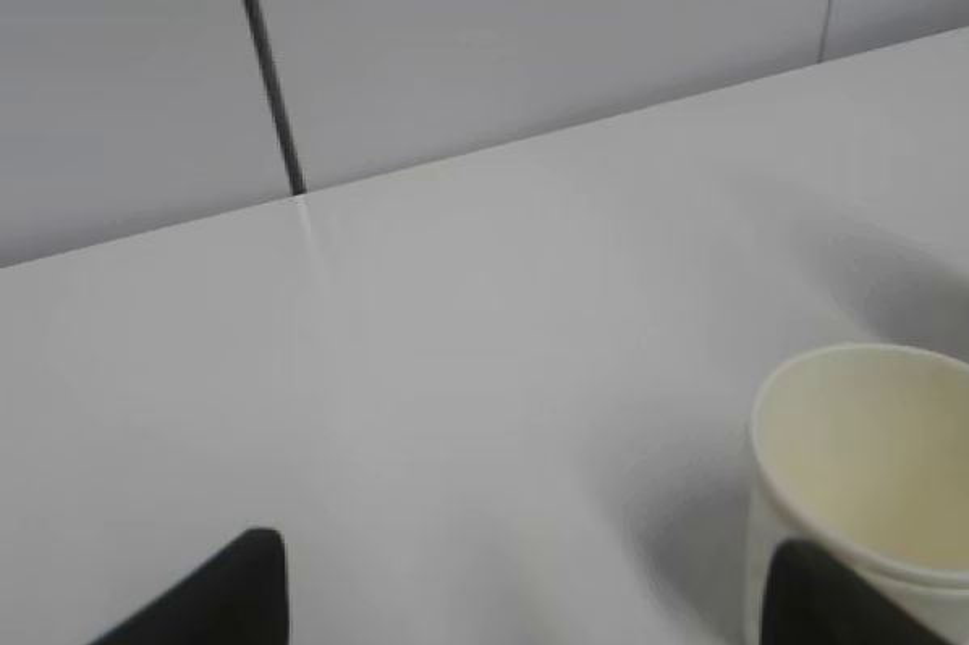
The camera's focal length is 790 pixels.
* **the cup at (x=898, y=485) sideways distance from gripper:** 9.8 cm to the right
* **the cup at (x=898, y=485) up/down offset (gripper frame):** 3.4 cm down
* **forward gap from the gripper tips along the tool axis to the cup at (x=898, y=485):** 8.6 cm
